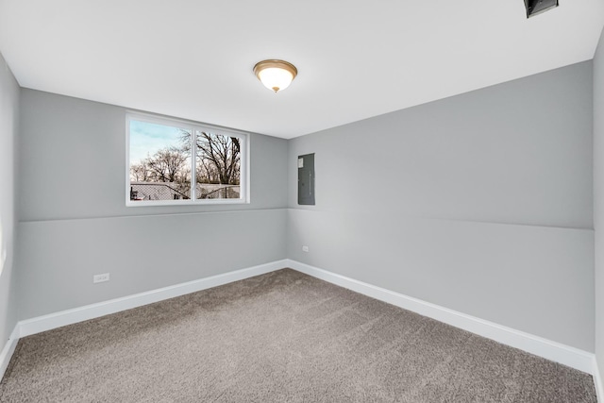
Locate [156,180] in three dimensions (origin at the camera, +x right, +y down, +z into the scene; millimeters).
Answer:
(-1921, -274, 3447)

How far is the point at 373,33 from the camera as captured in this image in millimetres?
1688

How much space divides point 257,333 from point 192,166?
2.44 m

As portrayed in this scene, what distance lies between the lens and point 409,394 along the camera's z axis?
1767mm

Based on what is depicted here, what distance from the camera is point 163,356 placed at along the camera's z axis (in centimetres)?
218

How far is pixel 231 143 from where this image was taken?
425cm

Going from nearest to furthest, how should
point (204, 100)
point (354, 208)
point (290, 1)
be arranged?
point (290, 1), point (204, 100), point (354, 208)

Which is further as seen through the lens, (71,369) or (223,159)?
(223,159)

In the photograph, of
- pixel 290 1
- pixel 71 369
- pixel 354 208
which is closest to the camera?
pixel 290 1

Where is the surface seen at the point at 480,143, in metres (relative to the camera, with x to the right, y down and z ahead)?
(1.74, -0.56, 2.54)

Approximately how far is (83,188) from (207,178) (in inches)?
57.4

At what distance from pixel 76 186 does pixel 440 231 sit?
3.92 m

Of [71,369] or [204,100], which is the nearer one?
[71,369]

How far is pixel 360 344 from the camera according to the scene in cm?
235

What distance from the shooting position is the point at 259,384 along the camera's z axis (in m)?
1.85

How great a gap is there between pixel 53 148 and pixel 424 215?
4.00 m

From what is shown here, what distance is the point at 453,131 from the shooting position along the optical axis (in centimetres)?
273

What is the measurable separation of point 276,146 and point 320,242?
73.0 inches

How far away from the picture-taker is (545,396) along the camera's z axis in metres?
1.75

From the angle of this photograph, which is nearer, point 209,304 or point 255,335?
point 255,335

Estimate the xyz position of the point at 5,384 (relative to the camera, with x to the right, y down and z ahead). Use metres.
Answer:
(-2.09, 1.29, 1.84)

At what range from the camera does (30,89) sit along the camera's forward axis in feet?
8.36

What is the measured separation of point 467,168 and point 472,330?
159 centimetres
